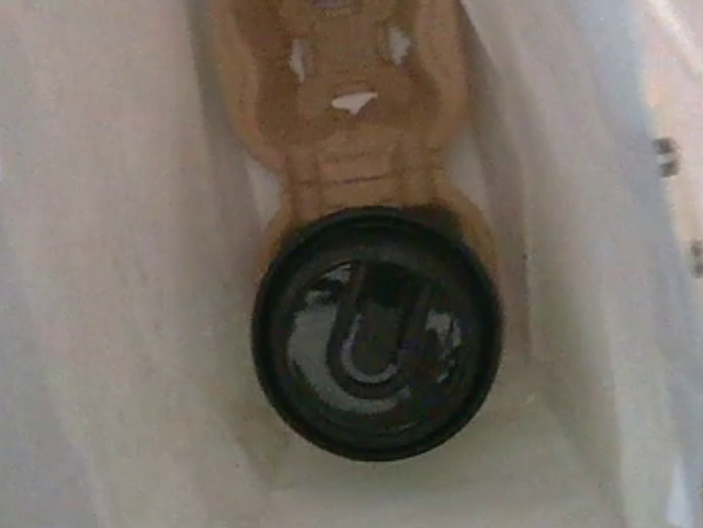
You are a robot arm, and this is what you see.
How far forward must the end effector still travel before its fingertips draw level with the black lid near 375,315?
About 14.8 cm.
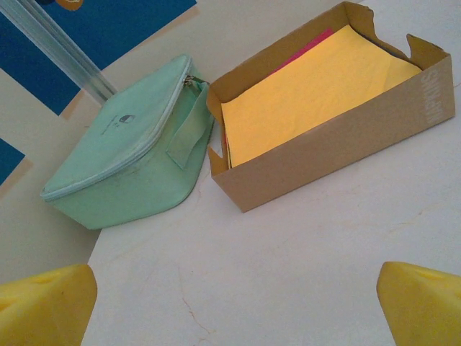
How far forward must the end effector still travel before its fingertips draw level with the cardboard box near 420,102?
About 14.9 cm.
